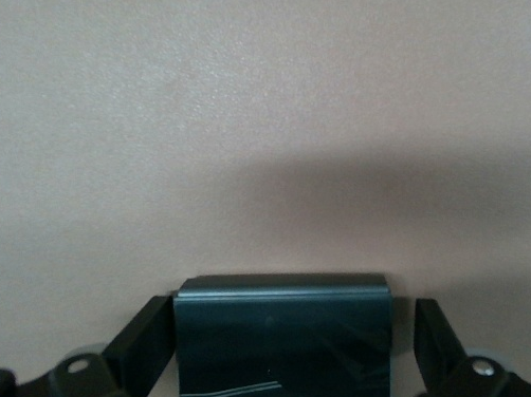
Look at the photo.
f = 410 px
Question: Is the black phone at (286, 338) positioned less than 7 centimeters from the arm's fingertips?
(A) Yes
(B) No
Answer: A

